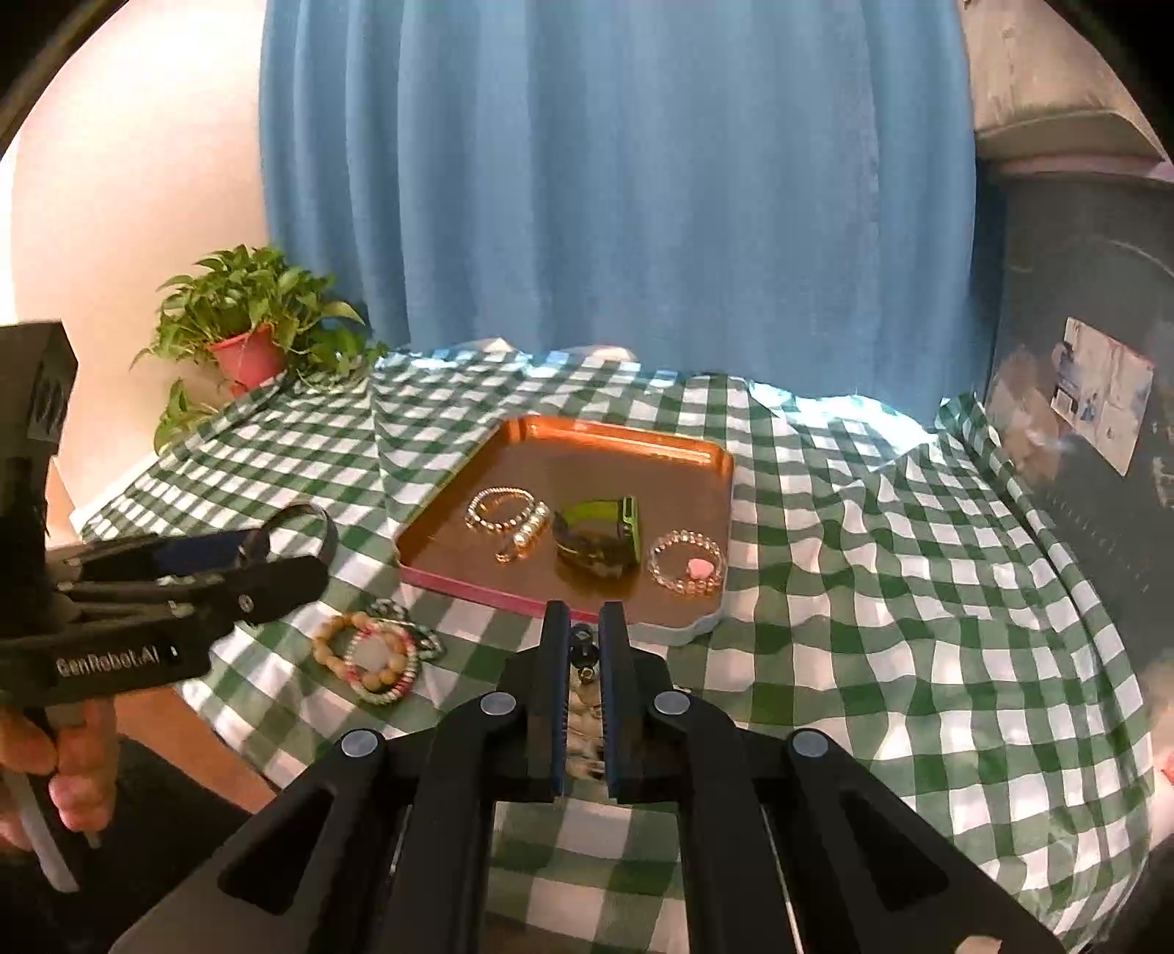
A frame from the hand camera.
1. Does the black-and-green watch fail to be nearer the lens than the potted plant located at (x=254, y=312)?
no
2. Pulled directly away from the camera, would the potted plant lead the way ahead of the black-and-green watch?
yes
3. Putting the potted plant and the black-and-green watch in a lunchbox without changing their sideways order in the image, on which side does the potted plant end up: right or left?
left
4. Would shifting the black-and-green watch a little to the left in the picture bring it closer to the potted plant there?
yes
